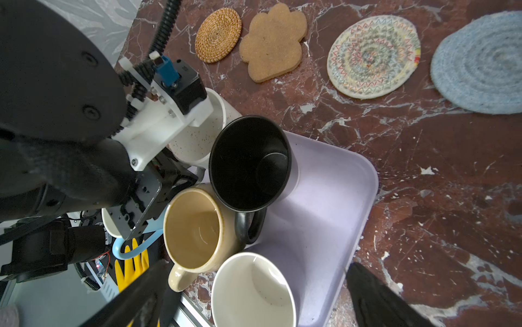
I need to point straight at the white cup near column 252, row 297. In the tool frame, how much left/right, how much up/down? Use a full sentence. To line the gripper up with the white cup near column 252, row 297 in its own frame, it should move 0.1 cm right and 15.9 cm down.
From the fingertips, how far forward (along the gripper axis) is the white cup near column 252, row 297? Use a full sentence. Along where the gripper points, the separation between its tips and the white cup near column 252, row 297 is 7.6 cm.
